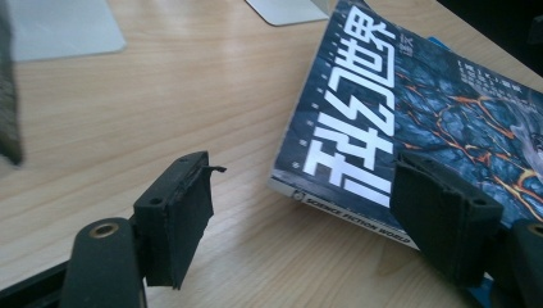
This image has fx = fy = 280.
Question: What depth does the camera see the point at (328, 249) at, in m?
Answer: About 0.157m

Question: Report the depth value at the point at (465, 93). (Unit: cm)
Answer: About 19.5cm

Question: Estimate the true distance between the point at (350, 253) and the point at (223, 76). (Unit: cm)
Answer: About 15.1cm

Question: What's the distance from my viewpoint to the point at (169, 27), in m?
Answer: About 0.226m

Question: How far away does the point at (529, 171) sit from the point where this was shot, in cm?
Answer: About 16.1cm

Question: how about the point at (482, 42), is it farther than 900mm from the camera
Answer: Nope

